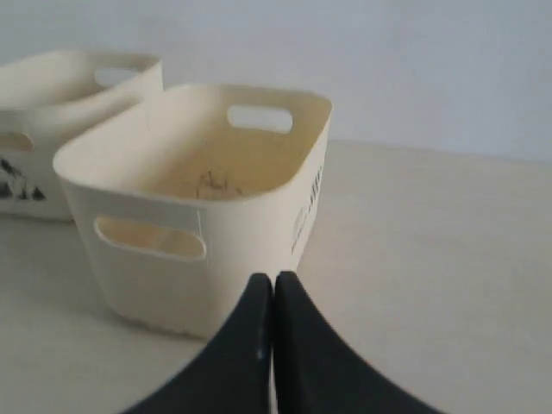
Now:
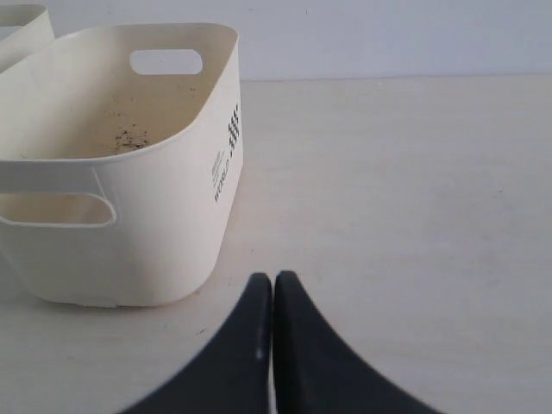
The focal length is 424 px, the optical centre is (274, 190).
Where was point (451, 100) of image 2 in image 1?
[533, 190]
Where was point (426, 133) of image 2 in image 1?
[504, 219]
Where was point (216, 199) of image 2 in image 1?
[292, 250]
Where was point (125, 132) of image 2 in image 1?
[209, 173]
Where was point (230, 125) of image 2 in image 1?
[313, 184]
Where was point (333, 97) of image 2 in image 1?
[408, 169]
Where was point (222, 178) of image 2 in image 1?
[299, 230]
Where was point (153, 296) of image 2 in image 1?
hidden
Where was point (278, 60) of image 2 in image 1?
[358, 126]
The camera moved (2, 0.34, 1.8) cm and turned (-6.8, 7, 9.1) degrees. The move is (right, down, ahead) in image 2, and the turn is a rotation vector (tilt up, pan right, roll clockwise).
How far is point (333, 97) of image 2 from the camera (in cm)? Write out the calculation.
Match in image 1: (408, 169)
Lens distortion: small
With the camera's turn undone = (408, 169) rotated by (6.8, -7, -9.1) degrees = (346, 103)
Parallax in x = 346 - 333 = 13 px
Pixels from centre = 346 - 274 = 72 px
Depth = (focal length * move right - pixels from centre * move ahead) / parallax = (424 * 2 - 72 * 1.8) / 13 = (848 - 129.6) / 13 = 718.4 / 13 = 55.3 cm
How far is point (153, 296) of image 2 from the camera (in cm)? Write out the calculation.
Match in image 1: hidden, so can't triangulate
Depth by eye ~ 29.9 cm
